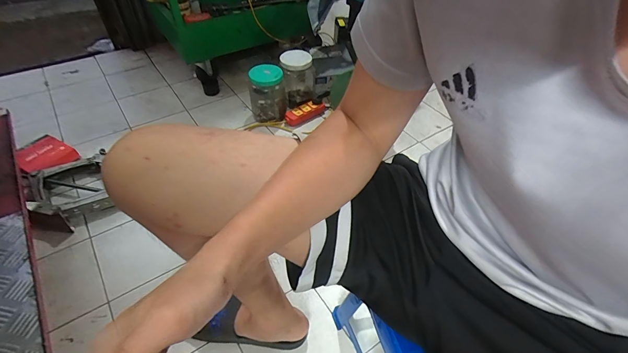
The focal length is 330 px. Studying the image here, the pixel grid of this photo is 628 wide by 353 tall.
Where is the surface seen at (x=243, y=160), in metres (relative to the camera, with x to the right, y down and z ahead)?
(-0.079, -0.019, 0.369)

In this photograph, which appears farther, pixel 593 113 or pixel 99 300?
pixel 99 300

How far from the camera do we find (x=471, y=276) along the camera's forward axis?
35.6 cm

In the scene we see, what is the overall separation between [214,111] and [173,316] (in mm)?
1099

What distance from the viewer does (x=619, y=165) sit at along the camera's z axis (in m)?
0.168

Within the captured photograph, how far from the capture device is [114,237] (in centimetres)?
80.4

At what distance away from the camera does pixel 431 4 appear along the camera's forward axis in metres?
0.235

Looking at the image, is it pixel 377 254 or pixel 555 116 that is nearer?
pixel 555 116

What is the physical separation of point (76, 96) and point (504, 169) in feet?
4.401

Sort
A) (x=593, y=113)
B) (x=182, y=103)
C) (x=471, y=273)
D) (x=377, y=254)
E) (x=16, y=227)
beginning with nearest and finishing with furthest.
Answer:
(x=593, y=113)
(x=471, y=273)
(x=377, y=254)
(x=16, y=227)
(x=182, y=103)

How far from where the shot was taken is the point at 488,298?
338 millimetres

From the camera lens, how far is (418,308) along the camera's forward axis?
0.387m

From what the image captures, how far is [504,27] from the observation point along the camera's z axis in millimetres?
192

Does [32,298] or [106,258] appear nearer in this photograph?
[32,298]

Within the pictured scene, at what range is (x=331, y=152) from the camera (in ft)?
1.111

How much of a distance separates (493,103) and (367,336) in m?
0.625

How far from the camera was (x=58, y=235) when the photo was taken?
79.8cm

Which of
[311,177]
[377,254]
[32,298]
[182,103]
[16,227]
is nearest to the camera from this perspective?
[311,177]

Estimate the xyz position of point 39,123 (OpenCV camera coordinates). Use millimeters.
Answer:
(-849, -164, 1015)

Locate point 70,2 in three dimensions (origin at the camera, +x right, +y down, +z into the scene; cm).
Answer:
(-123.1, -88.0, 165.8)

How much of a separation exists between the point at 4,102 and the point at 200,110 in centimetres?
61.0

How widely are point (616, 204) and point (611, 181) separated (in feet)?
0.039

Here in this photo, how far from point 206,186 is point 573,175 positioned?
0.314 metres
